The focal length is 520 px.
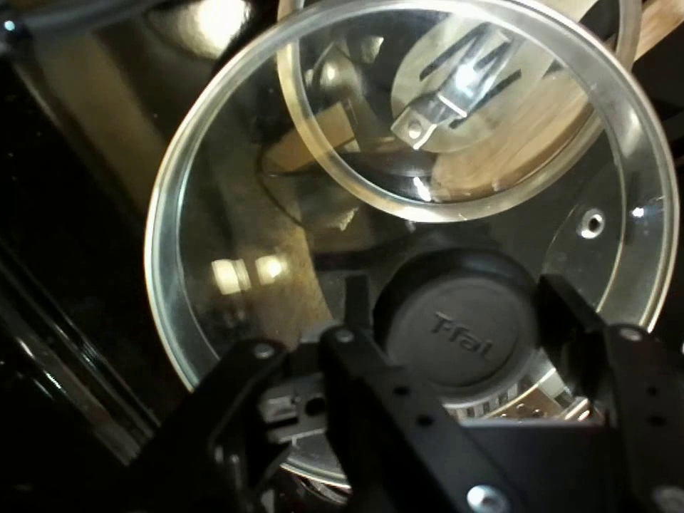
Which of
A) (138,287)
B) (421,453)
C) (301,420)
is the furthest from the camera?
(138,287)

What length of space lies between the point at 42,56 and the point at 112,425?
0.206 meters

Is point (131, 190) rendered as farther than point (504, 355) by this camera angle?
Yes

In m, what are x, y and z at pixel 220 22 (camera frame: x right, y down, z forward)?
(-0.056, -0.108, 0.243)

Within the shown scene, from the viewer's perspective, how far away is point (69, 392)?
30.1cm

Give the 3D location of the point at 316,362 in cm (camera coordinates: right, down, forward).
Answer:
(-0.6, 2.5, 12.4)

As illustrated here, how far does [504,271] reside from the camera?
6.09 inches

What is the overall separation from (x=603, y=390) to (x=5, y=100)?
269 millimetres

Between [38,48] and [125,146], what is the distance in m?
0.053

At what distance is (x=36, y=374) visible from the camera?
0.289 meters

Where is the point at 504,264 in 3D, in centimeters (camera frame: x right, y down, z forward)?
(4.9, 0.2, 15.7)

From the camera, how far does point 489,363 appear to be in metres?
0.158

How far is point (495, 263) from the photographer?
0.512ft

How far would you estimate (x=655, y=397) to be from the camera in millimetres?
92

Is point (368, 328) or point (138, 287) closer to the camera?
point (368, 328)

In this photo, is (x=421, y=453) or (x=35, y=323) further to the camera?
(x=35, y=323)

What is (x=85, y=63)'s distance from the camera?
0.244 m

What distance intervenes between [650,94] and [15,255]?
35.1cm

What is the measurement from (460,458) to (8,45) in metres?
0.260

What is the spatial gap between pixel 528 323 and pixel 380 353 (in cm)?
6.2

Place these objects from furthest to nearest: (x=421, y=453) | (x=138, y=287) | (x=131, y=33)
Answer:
(x=138, y=287)
(x=131, y=33)
(x=421, y=453)

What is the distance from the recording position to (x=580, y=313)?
0.450 feet

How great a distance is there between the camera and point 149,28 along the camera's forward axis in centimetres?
24.0
